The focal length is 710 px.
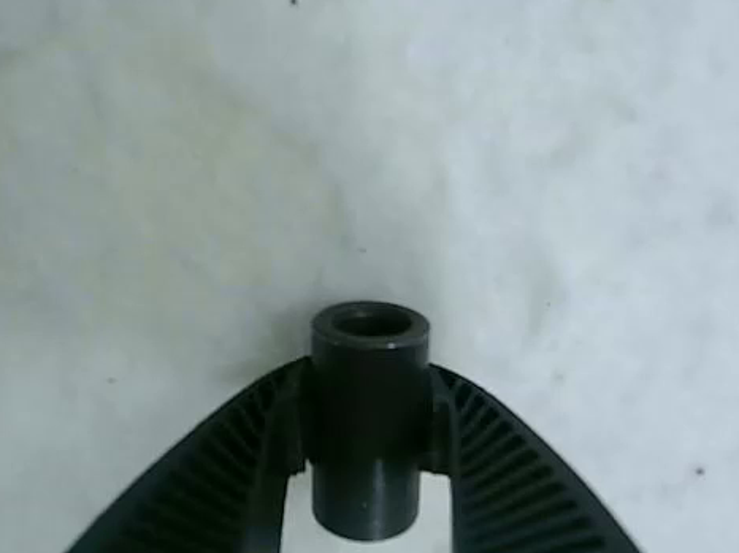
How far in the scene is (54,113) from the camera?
14.0 cm

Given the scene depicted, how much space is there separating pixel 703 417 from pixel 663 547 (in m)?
0.037

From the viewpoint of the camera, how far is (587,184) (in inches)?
5.81

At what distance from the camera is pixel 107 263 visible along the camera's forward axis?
15.0cm

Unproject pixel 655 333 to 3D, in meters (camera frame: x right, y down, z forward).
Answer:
(0.064, 0.013, 0.159)

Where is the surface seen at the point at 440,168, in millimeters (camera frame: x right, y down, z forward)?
(14, -22, 146)

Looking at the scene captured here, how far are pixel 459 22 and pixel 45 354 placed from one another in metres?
0.110

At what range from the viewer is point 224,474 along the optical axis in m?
0.100

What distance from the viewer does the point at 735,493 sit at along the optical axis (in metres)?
0.173

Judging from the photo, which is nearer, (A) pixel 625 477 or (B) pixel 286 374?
(B) pixel 286 374

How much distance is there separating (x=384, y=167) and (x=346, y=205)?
0.036 ft

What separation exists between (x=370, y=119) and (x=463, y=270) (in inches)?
1.48

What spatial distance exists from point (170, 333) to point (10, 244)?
36mm

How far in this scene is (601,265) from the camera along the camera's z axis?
0.503 feet

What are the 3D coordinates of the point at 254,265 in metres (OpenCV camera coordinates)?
(-0.024, -0.002, 0.151)

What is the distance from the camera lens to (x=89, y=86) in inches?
5.47

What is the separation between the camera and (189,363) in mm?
158

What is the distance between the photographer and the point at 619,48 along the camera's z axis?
138 mm

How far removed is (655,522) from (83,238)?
0.149m
